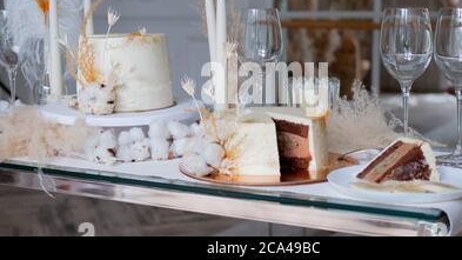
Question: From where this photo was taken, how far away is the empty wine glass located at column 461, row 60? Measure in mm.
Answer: around 1670 millimeters

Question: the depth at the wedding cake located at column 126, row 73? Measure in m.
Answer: around 1.780 meters

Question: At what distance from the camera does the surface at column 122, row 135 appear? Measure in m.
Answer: around 1.711 meters

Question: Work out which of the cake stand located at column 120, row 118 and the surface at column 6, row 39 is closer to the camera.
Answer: the cake stand located at column 120, row 118

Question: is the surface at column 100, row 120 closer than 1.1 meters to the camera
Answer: nope

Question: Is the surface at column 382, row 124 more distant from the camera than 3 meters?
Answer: nope

